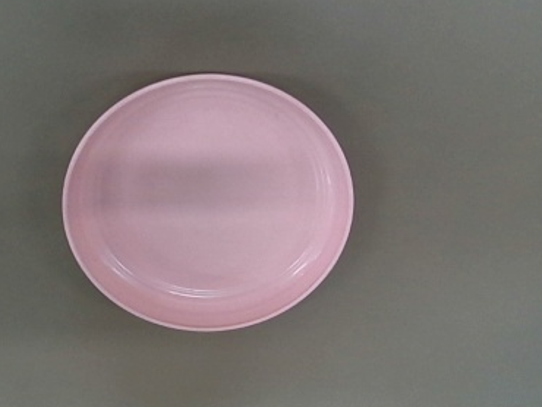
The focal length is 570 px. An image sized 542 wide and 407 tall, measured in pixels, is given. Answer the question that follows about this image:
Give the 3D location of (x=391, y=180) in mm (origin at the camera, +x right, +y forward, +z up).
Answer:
(87, 423, 16)

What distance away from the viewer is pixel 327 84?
0.383 m

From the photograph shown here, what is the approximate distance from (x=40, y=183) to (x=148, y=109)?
96mm

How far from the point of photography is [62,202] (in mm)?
396

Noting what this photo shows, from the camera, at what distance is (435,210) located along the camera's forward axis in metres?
0.439

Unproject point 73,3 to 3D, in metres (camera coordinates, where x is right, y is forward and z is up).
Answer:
(-0.120, 0.337, 0.121)

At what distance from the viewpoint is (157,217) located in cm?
41.0

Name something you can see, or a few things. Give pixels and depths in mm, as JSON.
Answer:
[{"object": "pink plate", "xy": [208, 202], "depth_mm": 410}]

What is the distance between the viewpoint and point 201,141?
0.387 m

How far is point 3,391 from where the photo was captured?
0.467m

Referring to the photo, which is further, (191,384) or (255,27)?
(191,384)

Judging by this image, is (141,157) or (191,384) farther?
(191,384)

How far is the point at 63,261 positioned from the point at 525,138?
349 mm

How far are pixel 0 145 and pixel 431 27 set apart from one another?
29.4 cm

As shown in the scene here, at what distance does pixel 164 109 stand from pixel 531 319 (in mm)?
359

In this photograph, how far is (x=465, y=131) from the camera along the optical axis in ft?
1.350

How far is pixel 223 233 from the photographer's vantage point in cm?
42.3

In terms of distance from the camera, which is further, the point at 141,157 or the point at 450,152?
the point at 450,152
